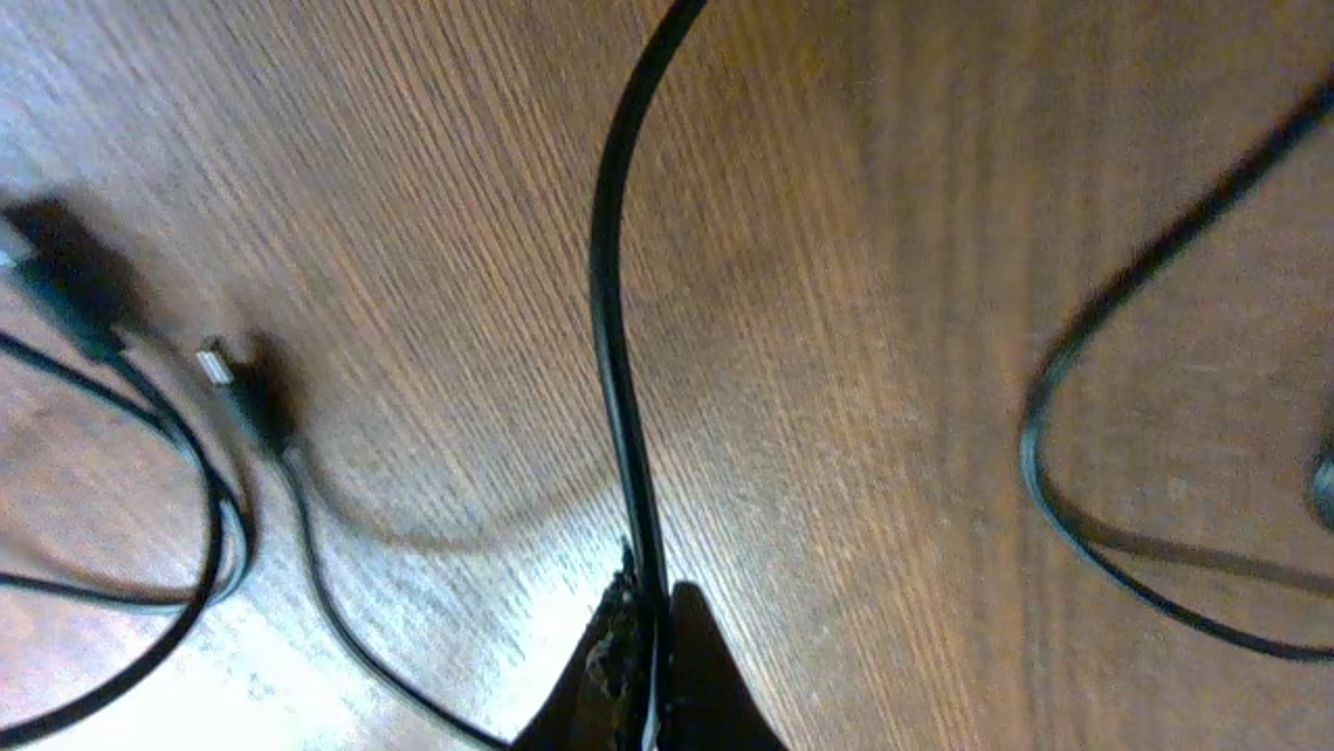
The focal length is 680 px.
width of the small plug at <238, 378> in scene: 10 mm
the small plug at <238, 378> len: 27 mm
distance camera to the small plug at <238, 378>: 142 mm
